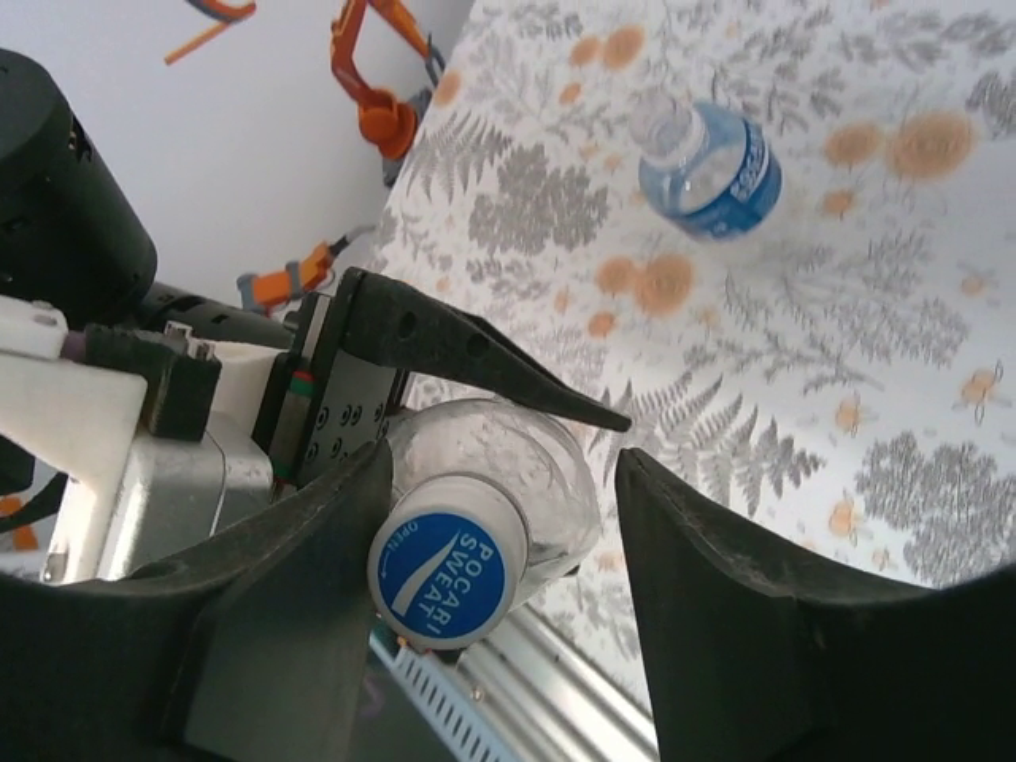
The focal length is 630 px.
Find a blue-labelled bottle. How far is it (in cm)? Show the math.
Position in the image: (715, 167)
Opposite edges: (678, 226), (725, 108)
Size in the image = √((725 - 678)² + (226 - 108)²) = 127 px
Physical size ≈ 6.0 cm
Distance from the camera = focal length · physical size / size in the image = 630 · 6.0 / 127 = 29.8 cm
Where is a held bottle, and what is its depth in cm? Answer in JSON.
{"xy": [451, 562], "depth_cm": 11.7}
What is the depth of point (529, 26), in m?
0.601
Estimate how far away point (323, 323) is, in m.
0.169
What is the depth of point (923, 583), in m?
0.317
